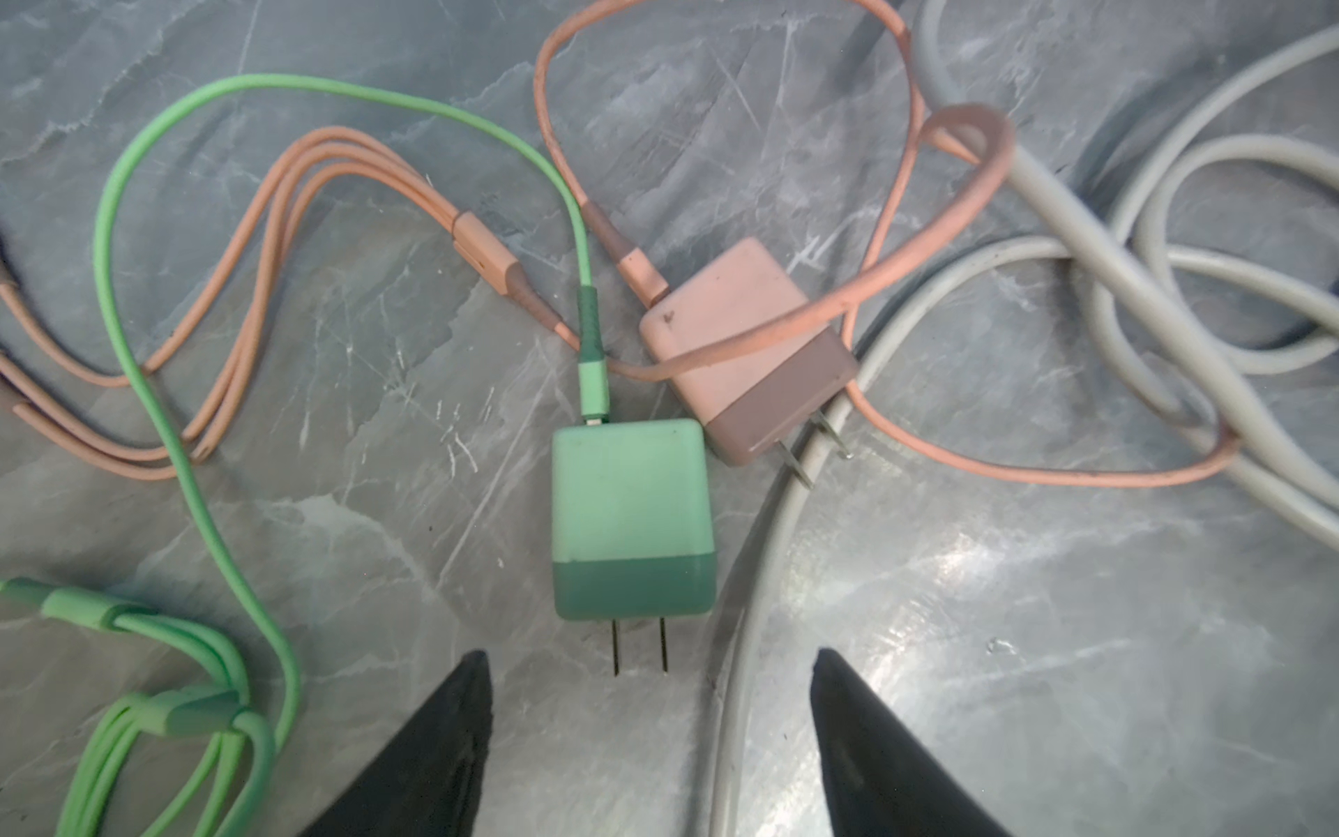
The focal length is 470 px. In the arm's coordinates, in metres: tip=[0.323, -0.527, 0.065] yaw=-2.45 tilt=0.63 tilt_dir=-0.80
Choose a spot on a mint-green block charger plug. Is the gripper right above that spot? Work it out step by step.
Mint-green block charger plug: at (634, 542)
Spot straight below the gripper: (657, 620)
Gap right in the picture ≈ -0.004 m
Gap up in the picture ≈ 0.023 m
Picture right, in the arm's axes = (cos(yaw), sin(yaw)) = (cos(-2.45), sin(-2.45)) = (-0.770, -0.638)
Picture up, in the arm's axes = (-sin(yaw), cos(yaw)) = (0.638, -0.770)
Move = gap right * picture right + gap up * picture up = -0.004 * (-0.770, -0.638) + 0.023 * (0.638, -0.770) = (0.018, -0.015) m
Goal = tip + move = (0.323, -0.527) + (0.018, -0.015) = (0.341, -0.542) m
Distance to move = sqrt(0.018^2 + (-0.015)^2) = 0.023 m
Lined up (within 0.02 m)? 0.023 >= 0.02, so no
